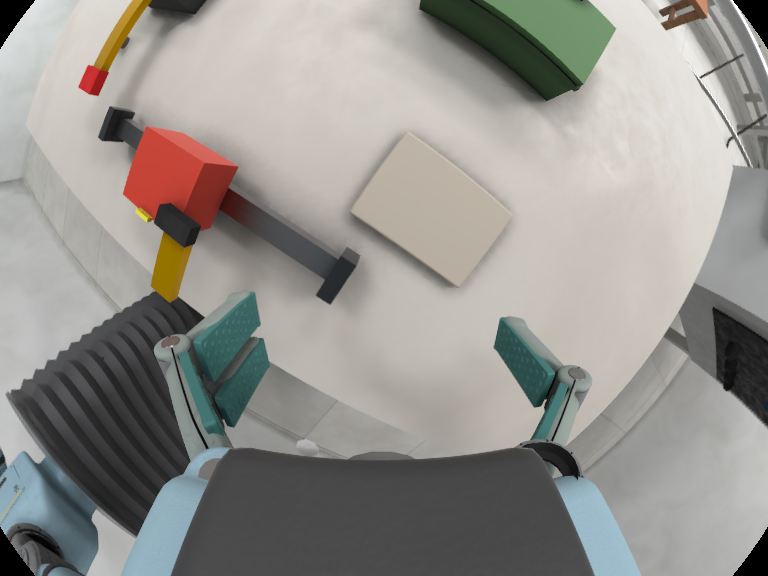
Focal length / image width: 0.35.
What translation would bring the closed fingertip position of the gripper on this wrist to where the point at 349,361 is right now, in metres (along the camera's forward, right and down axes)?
(0.199, -0.041, 0.069)

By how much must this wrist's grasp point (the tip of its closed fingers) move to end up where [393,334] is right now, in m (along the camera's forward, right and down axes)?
(0.186, 0.013, 0.032)

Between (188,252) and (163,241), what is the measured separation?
1.04 inches

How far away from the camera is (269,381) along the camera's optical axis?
1301 mm

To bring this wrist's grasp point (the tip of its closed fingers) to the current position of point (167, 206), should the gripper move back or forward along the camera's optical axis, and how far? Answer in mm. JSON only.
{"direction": "forward", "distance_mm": 30}

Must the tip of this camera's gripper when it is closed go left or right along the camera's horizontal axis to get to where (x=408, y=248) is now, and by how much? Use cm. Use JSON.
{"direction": "right", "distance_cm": 2.7}

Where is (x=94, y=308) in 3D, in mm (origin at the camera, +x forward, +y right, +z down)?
(1032, -1858, 132)

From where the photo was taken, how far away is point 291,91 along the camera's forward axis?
0.736 ft

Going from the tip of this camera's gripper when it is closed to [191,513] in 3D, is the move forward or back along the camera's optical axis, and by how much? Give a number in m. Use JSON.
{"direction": "back", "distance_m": 0.107}

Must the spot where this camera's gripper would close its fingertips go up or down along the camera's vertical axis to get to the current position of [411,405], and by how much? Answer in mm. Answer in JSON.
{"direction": "down", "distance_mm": 142}

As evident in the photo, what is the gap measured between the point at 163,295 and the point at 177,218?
0.081 meters

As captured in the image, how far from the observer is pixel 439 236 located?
0.265 metres

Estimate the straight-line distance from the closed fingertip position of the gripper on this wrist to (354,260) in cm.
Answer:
12.0

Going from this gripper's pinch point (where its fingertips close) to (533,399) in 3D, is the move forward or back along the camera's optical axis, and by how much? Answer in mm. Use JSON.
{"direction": "back", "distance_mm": 40}

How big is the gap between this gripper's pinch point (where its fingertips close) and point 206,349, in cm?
7.9

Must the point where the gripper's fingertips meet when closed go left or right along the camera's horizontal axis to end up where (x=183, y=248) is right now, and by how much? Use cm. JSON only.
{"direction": "left", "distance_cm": 16.0}

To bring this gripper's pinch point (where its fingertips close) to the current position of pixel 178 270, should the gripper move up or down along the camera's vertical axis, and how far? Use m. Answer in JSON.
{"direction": "up", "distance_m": 0.037}

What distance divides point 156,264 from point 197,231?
2.40 inches

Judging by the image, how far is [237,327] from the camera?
0.104 m

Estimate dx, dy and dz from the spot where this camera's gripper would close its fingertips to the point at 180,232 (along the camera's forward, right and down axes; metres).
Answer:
(0.032, -0.152, -0.064)
